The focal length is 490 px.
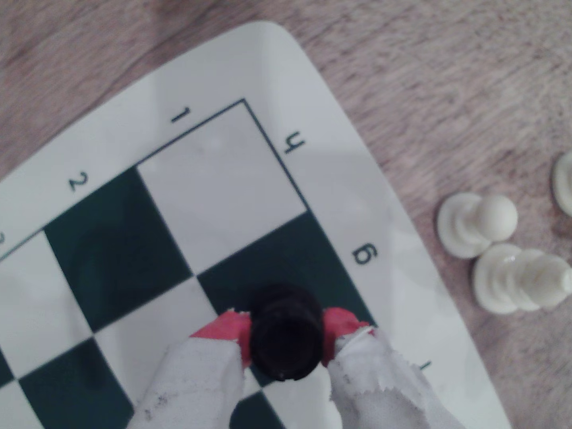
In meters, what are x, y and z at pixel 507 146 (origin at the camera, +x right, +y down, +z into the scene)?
(0.071, -0.022, 0.140)

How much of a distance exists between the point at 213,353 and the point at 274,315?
1.7 centimetres

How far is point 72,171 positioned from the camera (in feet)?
0.464

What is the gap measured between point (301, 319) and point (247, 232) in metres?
0.039

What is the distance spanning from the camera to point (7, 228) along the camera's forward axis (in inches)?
5.52

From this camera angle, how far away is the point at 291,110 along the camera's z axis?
14.2 cm

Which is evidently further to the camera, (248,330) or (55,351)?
(55,351)

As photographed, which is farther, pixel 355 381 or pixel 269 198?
pixel 269 198

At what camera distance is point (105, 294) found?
0.137 meters

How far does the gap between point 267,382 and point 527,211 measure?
9.6cm

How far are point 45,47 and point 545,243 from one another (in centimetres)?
18.4

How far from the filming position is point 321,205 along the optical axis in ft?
0.456

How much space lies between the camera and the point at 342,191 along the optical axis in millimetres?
139

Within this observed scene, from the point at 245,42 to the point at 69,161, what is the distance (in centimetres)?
6.7

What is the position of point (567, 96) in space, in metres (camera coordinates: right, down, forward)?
(0.101, -0.043, 0.142)

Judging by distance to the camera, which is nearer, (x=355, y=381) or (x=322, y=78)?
(x=355, y=381)

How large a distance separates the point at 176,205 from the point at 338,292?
53 millimetres

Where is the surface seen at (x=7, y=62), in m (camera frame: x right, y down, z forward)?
(-0.104, -0.058, 0.147)

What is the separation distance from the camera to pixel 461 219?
129 millimetres

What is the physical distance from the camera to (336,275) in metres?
0.137

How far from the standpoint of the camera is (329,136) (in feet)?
0.462
